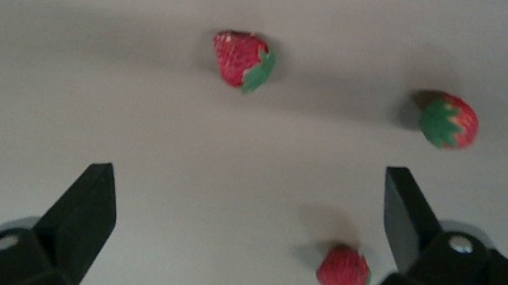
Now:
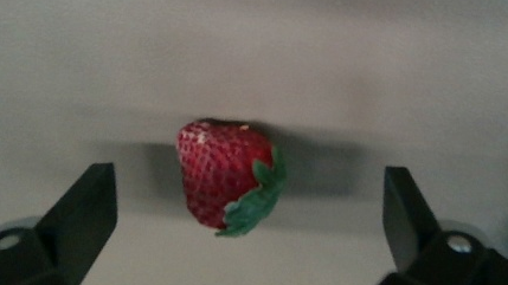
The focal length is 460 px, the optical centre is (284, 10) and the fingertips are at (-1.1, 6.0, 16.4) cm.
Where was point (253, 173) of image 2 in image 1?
[259, 57]
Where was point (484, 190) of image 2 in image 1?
[388, 79]
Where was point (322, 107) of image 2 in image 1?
[298, 27]
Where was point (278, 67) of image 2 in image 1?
[273, 1]
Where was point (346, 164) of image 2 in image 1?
[310, 61]
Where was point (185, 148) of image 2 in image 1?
[218, 43]
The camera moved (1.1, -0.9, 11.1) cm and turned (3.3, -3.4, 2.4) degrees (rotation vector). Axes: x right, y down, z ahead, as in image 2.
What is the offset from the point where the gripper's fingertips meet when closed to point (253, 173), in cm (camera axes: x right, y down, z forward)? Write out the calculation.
Same point in image 1: (259, 57)
Lens distortion: small
With the camera's turn undone = (259, 57) rotated by (-3.3, 3.4, -2.4) degrees = (289, 84)
Disparity in y = 84 - 173 = -89 px
Pixels from centre = 84 - 10 = 74 px
Depth = (focal length * move down - pixels from centre * move ahead) / disparity = (460 * (-0.9) - 74 * 11.1) / (-89) = (-414 - 821.4) / (-89) = -1235.4 / (-89) = 13.9 cm
Right of the camera = (x - centre x) * depth / focal length = (253 - 284) * 13.9 / 460 = -0.9 cm
Down from the camera = (y - centre y) * depth / focal length = (173 - 10) * 13.9 / 460 = 4.9 cm
From the fingertips = (right, down, depth) - fingertips = (-0.9, 4.9, 13.9) - (-1.1, 6.0, 16.4) = (0.2, -1.1, -2.5) cm
Between the fingers? maybe
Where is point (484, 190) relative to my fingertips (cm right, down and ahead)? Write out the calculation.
Same point in image 1: (388, 79)
Lens distortion: small
With the camera's turn undone = (388, 79) rotated by (-3.3, 3.4, -2.4) degrees = (422, 103)
Disparity in y = 103 - 190 = -87 px
Pixels from centre = 103 - 10 = 93 px
Depth = (focal length * move down - pixels from centre * move ahead) / disparity = (460 * (-0.9) - 93 * 11.1) / (-87) = (-414 - 1032.3) / (-87) = -1446.3 / (-87) = 16.6 cm
Right of the camera = (x - centre x) * depth / focal length = (484 - 284) * 16.6 / 460 = 7.2 cm
Down from the camera = (y - centre y) * depth / focal length = (190 - 10) * 16.6 / 460 = 6.5 cm
From the fingertips = (right, down, depth) - fingertips = (7.2, 6.5, 16.6) - (-1.1, 6.0, 16.4) = (8.3, 0.5, 0.2) cm
Between the fingers? no
